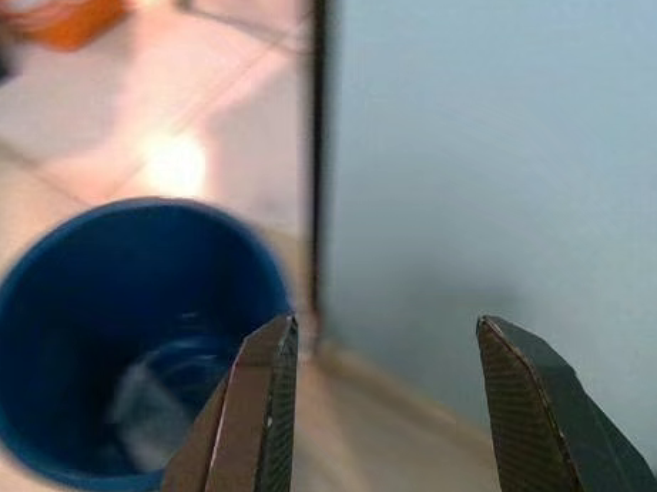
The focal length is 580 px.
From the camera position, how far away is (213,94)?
1107 mm

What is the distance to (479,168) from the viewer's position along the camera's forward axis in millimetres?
386

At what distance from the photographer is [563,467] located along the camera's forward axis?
0.071m

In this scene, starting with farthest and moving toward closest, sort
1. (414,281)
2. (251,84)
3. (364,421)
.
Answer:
(251,84) → (364,421) → (414,281)

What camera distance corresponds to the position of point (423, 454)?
0.802m

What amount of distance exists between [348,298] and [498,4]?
40.2 centimetres

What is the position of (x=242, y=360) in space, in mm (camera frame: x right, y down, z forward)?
(-13, 18, 90)

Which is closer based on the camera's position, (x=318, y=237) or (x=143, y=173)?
(x=318, y=237)

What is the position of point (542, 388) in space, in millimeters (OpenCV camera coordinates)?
(30, 20, 81)

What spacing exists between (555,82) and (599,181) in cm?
7.0

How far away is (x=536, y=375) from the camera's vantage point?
84 mm

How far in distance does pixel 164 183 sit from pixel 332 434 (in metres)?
0.503

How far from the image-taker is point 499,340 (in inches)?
3.93

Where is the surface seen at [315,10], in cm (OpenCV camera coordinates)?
(-0.8, -14.8, 36.8)

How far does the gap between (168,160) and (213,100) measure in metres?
0.158

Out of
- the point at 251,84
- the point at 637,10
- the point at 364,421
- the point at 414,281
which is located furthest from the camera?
the point at 251,84

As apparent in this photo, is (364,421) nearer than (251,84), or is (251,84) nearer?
(364,421)

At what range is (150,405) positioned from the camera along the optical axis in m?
0.777

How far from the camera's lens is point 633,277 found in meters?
0.378

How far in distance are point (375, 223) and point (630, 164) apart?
0.224 metres

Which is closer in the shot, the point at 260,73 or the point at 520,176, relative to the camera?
the point at 520,176

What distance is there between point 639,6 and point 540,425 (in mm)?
251

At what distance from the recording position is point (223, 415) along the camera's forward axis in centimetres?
8.0
